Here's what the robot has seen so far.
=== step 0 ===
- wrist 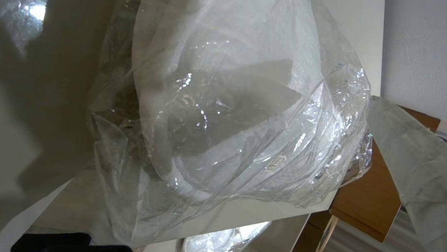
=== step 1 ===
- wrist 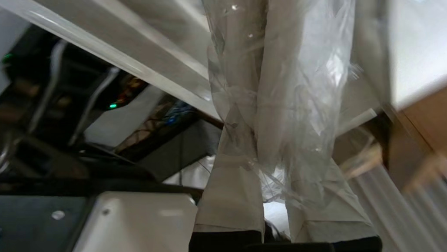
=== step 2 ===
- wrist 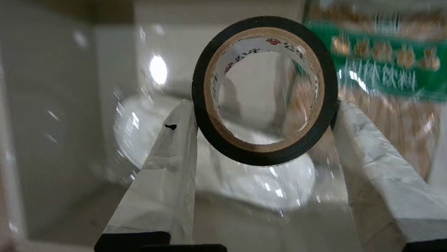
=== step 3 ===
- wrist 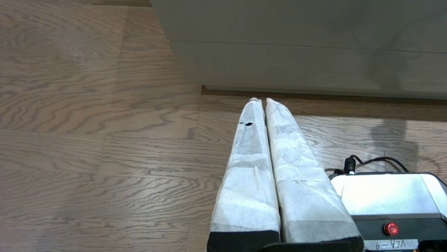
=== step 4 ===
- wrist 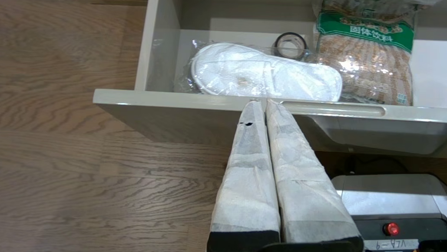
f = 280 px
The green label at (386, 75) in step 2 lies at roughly 31.1 cm from the camera.
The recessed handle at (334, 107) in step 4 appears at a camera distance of 32.8 cm.
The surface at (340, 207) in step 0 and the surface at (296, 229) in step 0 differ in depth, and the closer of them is the surface at (340, 207) in step 0.
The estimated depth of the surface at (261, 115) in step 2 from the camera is 39.4 cm.
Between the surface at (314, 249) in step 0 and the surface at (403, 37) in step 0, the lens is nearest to the surface at (403, 37) in step 0.
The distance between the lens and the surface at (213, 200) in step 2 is 39.5 cm.
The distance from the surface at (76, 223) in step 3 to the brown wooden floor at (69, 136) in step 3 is 28.8 cm.
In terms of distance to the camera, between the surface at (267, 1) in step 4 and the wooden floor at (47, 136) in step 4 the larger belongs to the wooden floor at (47, 136) in step 4.
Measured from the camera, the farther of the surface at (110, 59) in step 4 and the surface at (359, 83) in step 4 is the surface at (110, 59) in step 4.
